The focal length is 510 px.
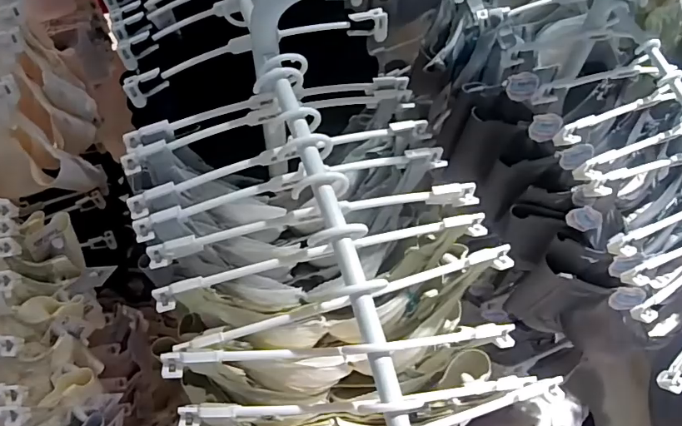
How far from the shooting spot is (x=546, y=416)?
976mm

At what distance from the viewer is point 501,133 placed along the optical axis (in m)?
0.573

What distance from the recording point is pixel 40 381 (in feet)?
1.404

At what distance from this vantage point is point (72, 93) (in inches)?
25.42

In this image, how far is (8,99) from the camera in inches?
18.10

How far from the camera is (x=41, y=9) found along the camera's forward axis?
3.643 ft
